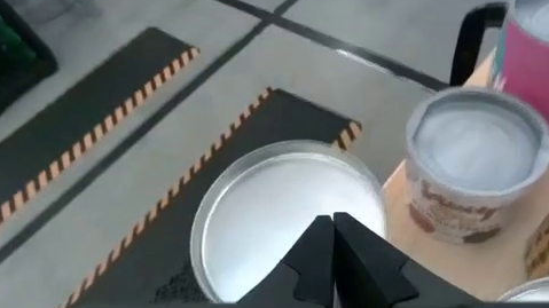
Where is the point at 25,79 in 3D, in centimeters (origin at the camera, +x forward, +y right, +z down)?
(204.4, -131.6, -39.3)

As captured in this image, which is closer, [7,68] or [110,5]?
[7,68]

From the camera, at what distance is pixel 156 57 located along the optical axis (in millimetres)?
1963

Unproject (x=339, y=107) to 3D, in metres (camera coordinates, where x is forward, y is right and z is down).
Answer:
(1.506, 0.267, -0.190)

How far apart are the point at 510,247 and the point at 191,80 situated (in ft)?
5.695

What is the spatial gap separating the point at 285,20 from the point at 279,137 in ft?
2.491

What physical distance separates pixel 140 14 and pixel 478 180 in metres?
2.397

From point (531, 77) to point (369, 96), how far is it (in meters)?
1.371

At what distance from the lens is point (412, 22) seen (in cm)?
169.7

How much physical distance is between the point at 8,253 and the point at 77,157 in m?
0.459

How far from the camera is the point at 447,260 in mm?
189

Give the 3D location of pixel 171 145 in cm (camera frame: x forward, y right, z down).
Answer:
(159.2, -43.2, -3.2)

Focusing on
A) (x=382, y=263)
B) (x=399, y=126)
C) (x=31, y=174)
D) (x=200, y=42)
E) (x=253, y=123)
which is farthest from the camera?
(x=200, y=42)

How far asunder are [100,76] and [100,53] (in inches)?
7.53

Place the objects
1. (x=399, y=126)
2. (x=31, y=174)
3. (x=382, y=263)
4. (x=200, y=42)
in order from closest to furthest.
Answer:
(x=382, y=263), (x=399, y=126), (x=31, y=174), (x=200, y=42)

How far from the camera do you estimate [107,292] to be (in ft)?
4.206

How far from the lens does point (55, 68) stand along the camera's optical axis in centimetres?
212.2

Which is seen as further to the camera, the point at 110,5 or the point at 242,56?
the point at 110,5

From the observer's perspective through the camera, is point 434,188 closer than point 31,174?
Yes

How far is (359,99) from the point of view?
4.940 ft

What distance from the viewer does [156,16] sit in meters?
2.177

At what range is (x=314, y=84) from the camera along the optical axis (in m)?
1.606

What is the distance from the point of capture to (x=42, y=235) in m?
1.505
